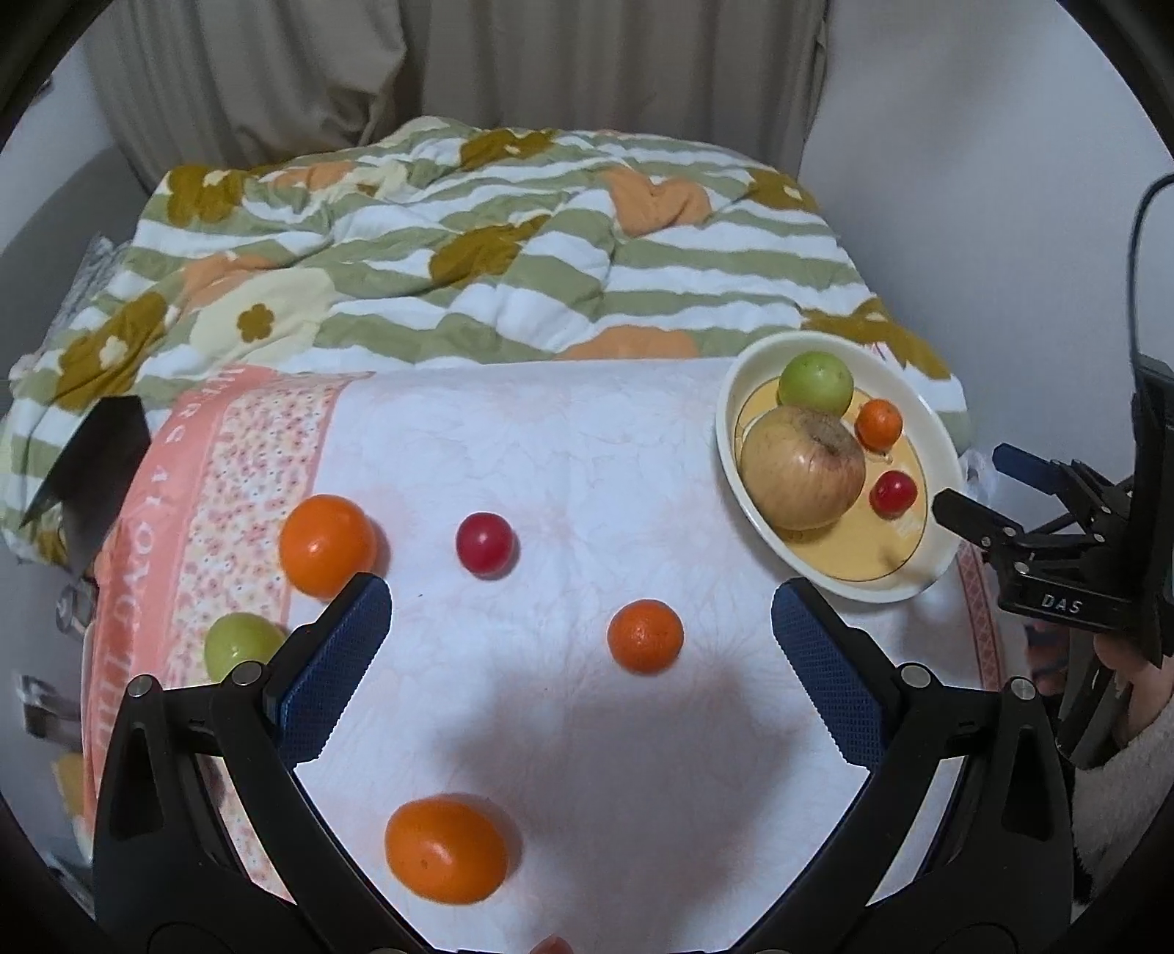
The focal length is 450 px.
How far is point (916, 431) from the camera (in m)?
0.283
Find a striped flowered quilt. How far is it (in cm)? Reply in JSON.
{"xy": [513, 241], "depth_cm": 64.6}
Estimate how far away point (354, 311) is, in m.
0.594
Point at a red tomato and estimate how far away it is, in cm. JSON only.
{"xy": [486, 541], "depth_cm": 22.4}
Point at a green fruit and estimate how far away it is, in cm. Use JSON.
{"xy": [237, 646], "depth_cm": 16.0}
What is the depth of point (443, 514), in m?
0.255
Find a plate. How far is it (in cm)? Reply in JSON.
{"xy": [866, 588], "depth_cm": 21.4}
